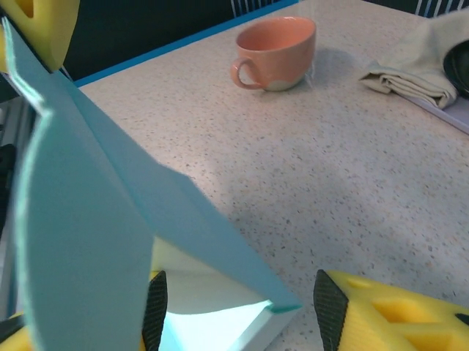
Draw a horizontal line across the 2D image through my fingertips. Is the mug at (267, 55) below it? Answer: no
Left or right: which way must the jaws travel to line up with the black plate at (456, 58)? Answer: right
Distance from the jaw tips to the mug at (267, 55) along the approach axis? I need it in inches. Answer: roughly 13.7 inches
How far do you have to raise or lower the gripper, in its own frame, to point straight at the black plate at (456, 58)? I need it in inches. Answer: up 1.9 inches
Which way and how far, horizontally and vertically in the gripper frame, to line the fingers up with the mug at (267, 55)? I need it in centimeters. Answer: right 4.0 centimeters, then up 5.1 centimeters
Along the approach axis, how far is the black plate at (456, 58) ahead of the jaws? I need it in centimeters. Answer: roughly 32.7 centimeters
